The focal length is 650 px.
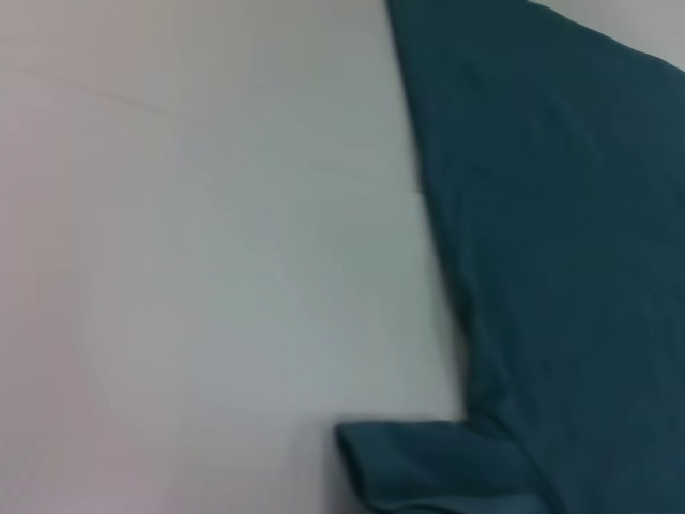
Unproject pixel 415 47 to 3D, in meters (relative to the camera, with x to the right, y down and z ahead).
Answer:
(0.057, -0.150, 0.460)

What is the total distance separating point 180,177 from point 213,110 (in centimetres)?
5.4

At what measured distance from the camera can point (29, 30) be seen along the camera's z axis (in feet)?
1.035

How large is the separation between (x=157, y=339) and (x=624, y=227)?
0.331 meters

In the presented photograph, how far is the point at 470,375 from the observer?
309 mm

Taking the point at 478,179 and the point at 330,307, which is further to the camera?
the point at 478,179

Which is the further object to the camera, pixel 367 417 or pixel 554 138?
pixel 554 138

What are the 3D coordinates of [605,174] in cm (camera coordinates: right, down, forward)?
(19.5, -6.3, 47.6)

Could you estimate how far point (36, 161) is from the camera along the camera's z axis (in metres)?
0.274

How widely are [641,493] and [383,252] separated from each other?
162mm

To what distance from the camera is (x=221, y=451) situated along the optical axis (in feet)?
0.775

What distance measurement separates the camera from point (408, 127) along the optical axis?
408 millimetres

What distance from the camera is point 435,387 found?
11.64 inches

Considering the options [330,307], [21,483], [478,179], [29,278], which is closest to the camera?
[21,483]

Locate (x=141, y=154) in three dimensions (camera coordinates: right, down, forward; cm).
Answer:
(-8.9, -4.9, 30.1)

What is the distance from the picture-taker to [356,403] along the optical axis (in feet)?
0.895

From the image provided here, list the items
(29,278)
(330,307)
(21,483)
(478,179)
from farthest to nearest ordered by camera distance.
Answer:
(478,179)
(330,307)
(29,278)
(21,483)

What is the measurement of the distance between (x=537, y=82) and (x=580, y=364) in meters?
0.256

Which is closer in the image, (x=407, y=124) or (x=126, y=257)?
(x=126, y=257)

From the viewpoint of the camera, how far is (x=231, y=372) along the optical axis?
256 millimetres

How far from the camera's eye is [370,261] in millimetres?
325

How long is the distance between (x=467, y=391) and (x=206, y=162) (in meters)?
0.165

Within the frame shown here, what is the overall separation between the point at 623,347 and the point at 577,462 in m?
0.097
